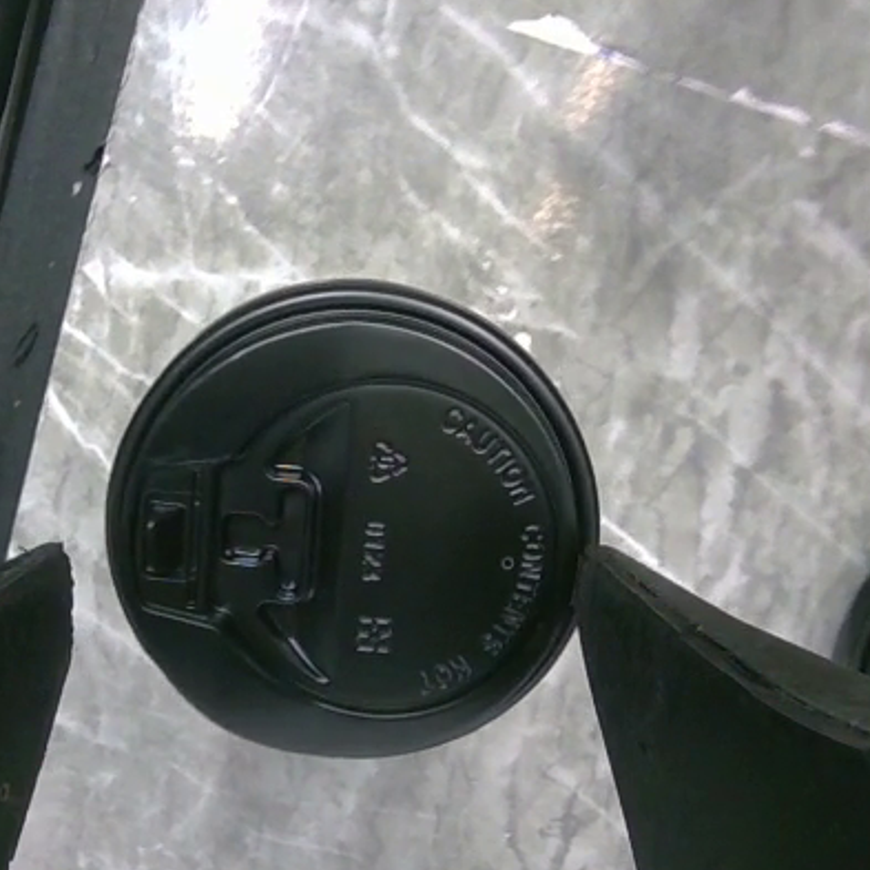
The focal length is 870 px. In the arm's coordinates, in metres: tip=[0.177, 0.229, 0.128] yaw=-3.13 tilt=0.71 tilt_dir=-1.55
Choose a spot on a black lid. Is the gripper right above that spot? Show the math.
Black lid: pixel (353, 508)
Spot straight below the gripper: (321, 567)
Offset right in the picture ≈ 0.005 m
Offset up in the picture ≈ 0.011 m
Picture right, in the arm's axes = (cos(yaw), sin(yaw)) = (cos(-3.13), sin(-3.13)) = (-1.000, -0.012)
Picture up, in the arm's axes = (-sin(yaw), cos(yaw)) = (0.012, -1.000)
Move = offset right × picture right + offset up × picture up = 0.005 × (-1.000, -0.012) + 0.011 × (0.012, -1.000) = (-0.005, -0.011) m
New position = tip + move = (0.177, 0.229) + (-0.005, -0.011) = (0.172, 0.218) m
Length of the move = √((-0.005)² + (-0.011)²) = 0.012 m
Lined up (within 0.02 m)? 0.012 < 0.02, so yes
